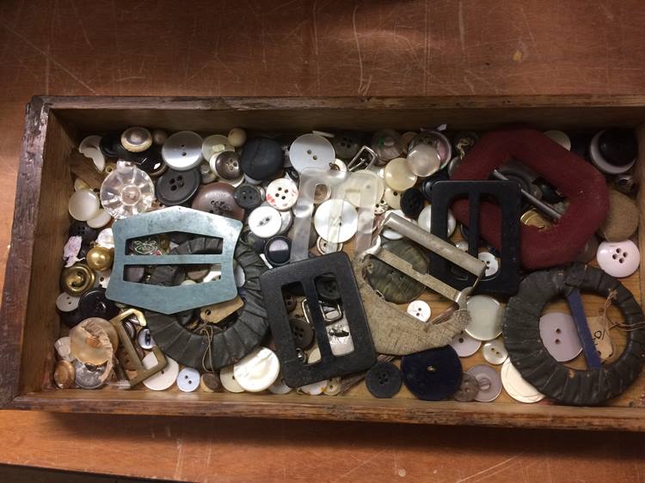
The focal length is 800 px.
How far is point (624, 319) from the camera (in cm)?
36.2
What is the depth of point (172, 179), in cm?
38.4
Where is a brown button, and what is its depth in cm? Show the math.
Position in the image: (218, 201)
Edge pixels: (197, 192), (243, 210)
Apparent size = √((243 − 197)² + (210 − 192)²) = 49 px
Physical size ≈ 2.4 cm
Distance = focal length × physical size ÷ apparent size = 800 × 2.4 ÷ 49 = 39.2 cm
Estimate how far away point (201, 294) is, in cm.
36.5
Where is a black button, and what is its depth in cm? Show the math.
Position in the image: (433, 373)
Edge pixels: (403, 376), (462, 369)
Apparent size = √((462 − 403)² + (376 − 369)²) = 59 px
Physical size ≈ 2.6 cm
Distance = focal length × physical size ÷ apparent size = 800 × 2.6 ÷ 59 = 35.3 cm
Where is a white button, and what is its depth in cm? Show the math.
Position in the image: (257, 369)
Edge pixels: (239, 384), (275, 355)
Apparent size = √((275 − 239)² + (384 − 355)²) = 46 px
Physical size ≈ 2.1 cm
Distance = focal length × physical size ÷ apparent size = 800 × 2.1 ÷ 46 = 36.5 cm
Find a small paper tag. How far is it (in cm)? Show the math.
Position in the image: (601, 337)
Edge pixels: (593, 317), (608, 357)
Apparent size = √((608 − 593)² + (357 − 317)²) = 43 px
Physical size ≈ 2.0 cm
Distance = focal length × physical size ÷ apparent size = 800 × 2.0 ÷ 43 = 37.2 cm
